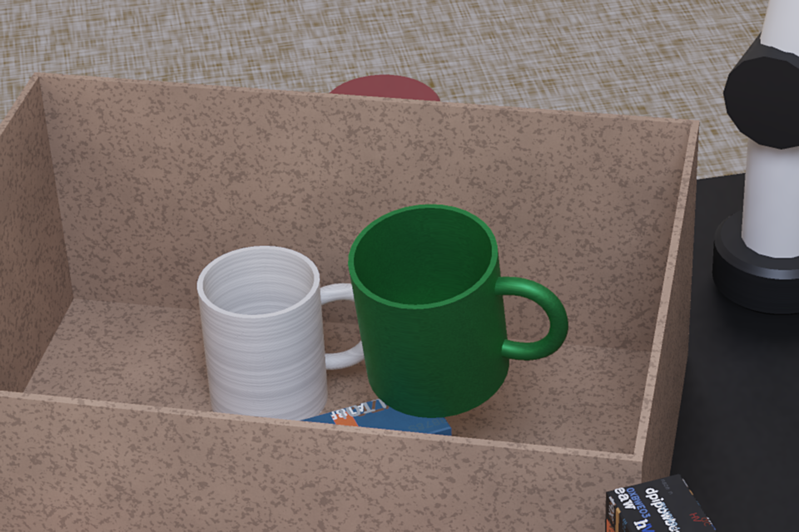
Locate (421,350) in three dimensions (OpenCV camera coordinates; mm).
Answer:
(12, 44, 1131)

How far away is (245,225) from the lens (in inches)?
52.71

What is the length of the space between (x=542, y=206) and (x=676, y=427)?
153mm

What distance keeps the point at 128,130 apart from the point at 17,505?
299 mm

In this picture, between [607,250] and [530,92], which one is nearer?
[607,250]

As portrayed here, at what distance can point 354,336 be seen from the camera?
1.357m

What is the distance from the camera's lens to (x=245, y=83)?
11.219 feet

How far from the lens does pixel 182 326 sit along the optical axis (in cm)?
137.3

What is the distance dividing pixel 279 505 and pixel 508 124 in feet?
1.004

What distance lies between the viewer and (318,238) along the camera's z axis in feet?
4.374

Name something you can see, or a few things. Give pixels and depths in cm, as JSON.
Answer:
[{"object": "mug", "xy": [449, 334], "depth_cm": 112.5}]

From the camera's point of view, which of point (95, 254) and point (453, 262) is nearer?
point (453, 262)

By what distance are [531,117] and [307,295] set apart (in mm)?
165

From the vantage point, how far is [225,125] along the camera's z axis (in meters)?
1.298

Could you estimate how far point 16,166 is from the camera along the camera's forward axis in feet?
4.199

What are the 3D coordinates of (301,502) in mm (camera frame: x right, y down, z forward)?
(-48, 115, 1056)

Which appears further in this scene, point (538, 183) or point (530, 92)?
point (530, 92)

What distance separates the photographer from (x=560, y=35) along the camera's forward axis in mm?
3505
